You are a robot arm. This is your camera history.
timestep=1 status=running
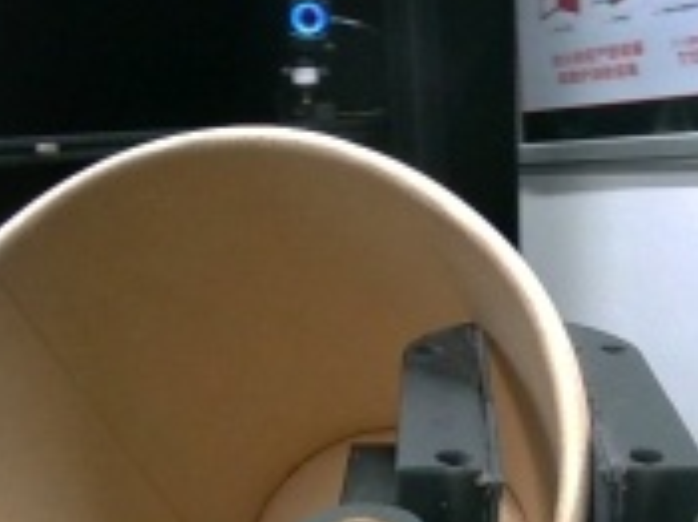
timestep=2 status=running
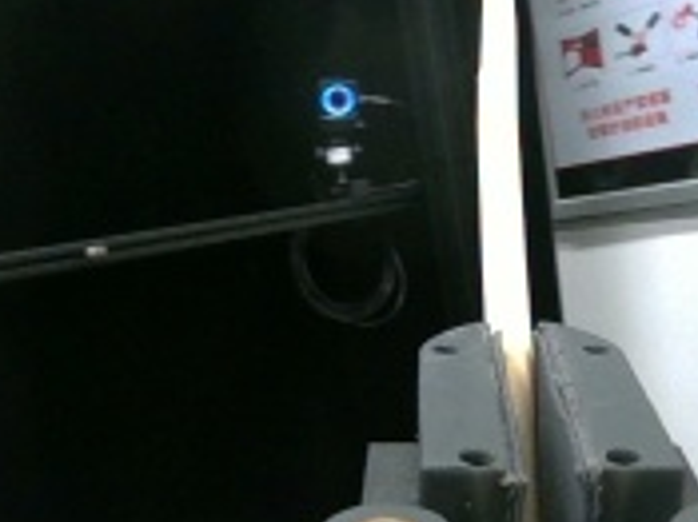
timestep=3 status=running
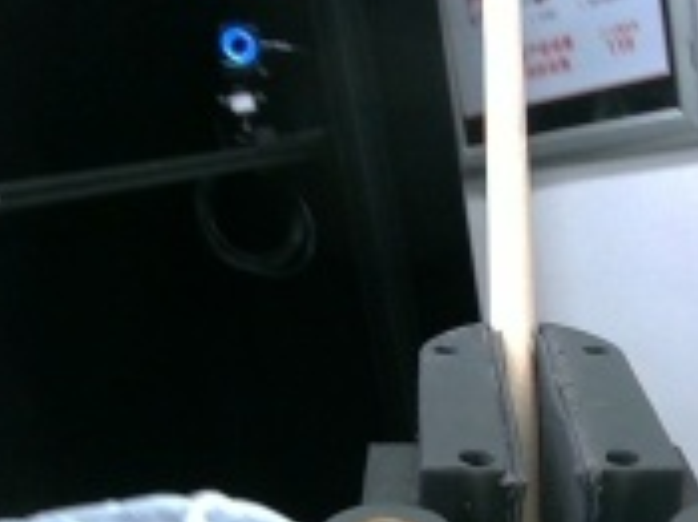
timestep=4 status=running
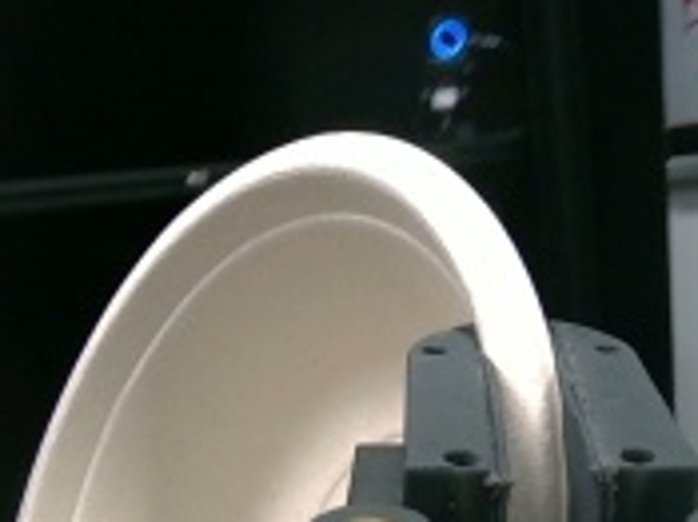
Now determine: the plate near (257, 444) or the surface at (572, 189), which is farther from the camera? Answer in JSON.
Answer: {"result": "surface at (572, 189)"}
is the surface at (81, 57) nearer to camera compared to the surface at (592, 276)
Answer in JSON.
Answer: {"result": true}
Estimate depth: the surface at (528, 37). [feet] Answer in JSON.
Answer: {"result_ft": 5.3}
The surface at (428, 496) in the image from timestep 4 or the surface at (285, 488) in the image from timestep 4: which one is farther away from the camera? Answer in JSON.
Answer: {"result": "surface at (285, 488) in the image from timestep 4"}
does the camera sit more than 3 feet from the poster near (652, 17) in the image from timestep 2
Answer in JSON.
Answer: {"result": true}
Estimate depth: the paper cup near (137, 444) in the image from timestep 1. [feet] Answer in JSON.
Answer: {"result_ft": 0.5}
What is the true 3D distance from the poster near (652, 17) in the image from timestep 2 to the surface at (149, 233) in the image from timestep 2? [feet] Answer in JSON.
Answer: {"result_ft": 3.2}
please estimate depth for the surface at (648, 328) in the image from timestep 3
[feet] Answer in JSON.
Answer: {"result_ft": 5.5}
